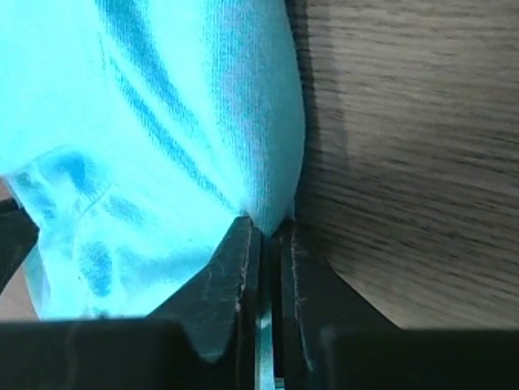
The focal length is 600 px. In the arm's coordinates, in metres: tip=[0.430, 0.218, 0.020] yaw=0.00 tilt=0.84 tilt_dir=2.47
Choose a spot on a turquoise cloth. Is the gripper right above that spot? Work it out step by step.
Turquoise cloth: at (88, 49)
Spot straight below the gripper: (288, 225)
Offset right in the image: about -0.056 m
Offset up in the image: about 0.039 m
Image right, in the arm's axes = (cos(yaw), sin(yaw)) = (cos(0.00), sin(0.00)) = (1.000, 0.000)
Image up, in the arm's axes = (-sin(yaw), cos(yaw)) = (0.000, 1.000)
Move = offset right * image right + offset up * image up = -0.056 * (1.000, 0.000) + 0.039 * (0.000, 1.000) = (-0.056, 0.039) m
Goal = tip + move = (0.430, 0.218) + (-0.056, 0.039) = (0.374, 0.257) m
Distance to move = sqrt((-0.056)^2 + 0.039^2) = 0.068 m
Lined up (within 0.02 m)? 0.068 >= 0.02, so no
